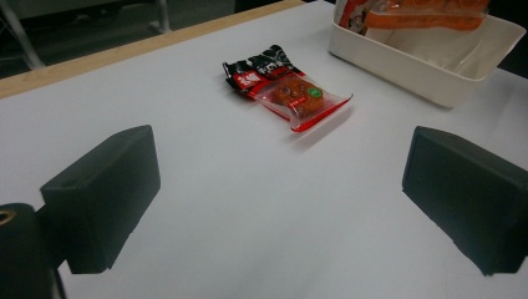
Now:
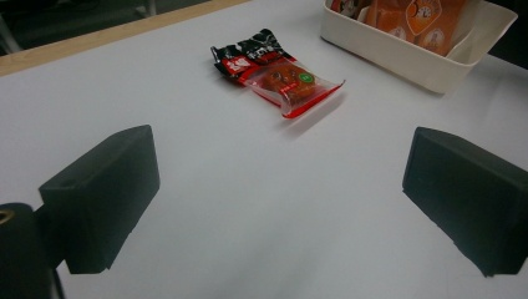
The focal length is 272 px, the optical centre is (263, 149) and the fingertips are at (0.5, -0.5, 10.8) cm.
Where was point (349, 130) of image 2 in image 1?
[357, 143]
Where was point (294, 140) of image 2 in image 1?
[303, 152]
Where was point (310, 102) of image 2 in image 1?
[319, 116]
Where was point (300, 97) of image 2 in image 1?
[309, 111]
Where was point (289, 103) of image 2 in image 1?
[298, 117]
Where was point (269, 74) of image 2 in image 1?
[279, 88]
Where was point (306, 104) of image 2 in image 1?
[315, 117]
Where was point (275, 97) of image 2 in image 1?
[284, 111]
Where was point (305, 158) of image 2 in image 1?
[313, 171]
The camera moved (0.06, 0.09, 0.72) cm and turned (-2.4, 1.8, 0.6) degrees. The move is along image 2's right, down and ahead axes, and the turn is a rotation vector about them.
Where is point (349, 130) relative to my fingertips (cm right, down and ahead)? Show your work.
In image 1: (357, 143)
Lens distortion: small
Without the rotation = (357, 143) rotated by (2.4, -1.8, -0.6) degrees = (348, 131)
Disparity in x = 348 − 349 = -1 px, too small to triangulate
Depth by eye ≈ 30.6 cm
Right of the camera = (x − centre x) × depth / focal length = (349 − 263) × 30.6 / 272 = 9.7 cm
Down from the camera = (y − centre y) × depth / focal length = (130 − 149) × 30.6 / 272 = -2.1 cm
Offset = (right, down, depth) − fingertips = (9.7, -2.1, 30.6) − (0.5, -0.5, 10.8) = (9.2, -1.6, 19.8) cm
Between the fingers? no
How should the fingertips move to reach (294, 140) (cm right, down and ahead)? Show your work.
In image 1: (303, 152)
Lens distortion: small
Without the rotation = (303, 152) rotated by (2.4, -1.8, -0.6) degrees = (294, 140)
Disparity in x = 294 − 294 = 0 px, too small to triangulate
Depth by eye ≈ 28.4 cm
Right of the camera = (x − centre x) × depth / focal length = (294 − 263) × 28.4 / 272 = 3.2 cm
Down from the camera = (y − centre y) × depth / focal length = (140 − 149) × 28.4 / 272 = -0.9 cm
Offset = (right, down, depth) − fingertips = (3.2, -0.9, 28.4) − (0.5, -0.5, 10.8) = (2.7, -0.4, 17.6) cm
Between the fingers? no
